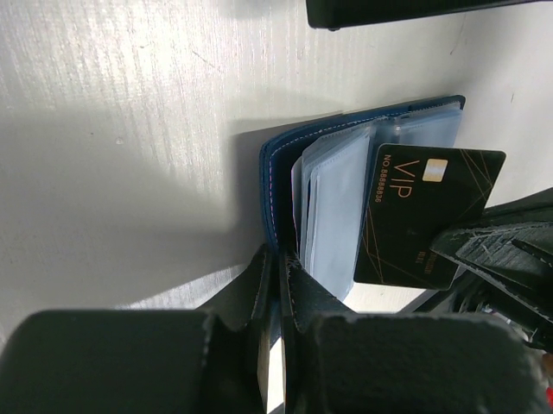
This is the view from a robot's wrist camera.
1. Estimate, in the real 3D scene, the distance from the spot at column 106, row 297 to the spot at column 233, row 82. No need to be exact.
roughly 81 millimeters
2. How far into the scene is the spot at column 106, row 297, counting from the camera? No need to be exact.
roughly 108 millimeters
3. Does the camera see the spot at column 320, row 104 from a shorter distance than the spot at column 151, row 220? Yes or no?
no
4. Depth to the spot at column 391, row 183, please. No need to be exact.
roughly 151 millimeters
5. Which one is more in the foreground, the spot at column 420, row 41 or the spot at column 234, row 65?
the spot at column 234, row 65
6. How far apart, point to point, are the spot at column 320, row 104 and the spot at column 234, row 65? No need to be exact.
roughly 41 millimeters
7. Distance from camera to the spot at column 233, row 82: does it exceed 40 millimeters? Yes or no?
yes
8. How far does the spot at column 151, row 220 sit from the spot at column 391, row 183? No need to be exact.
roughly 102 millimeters
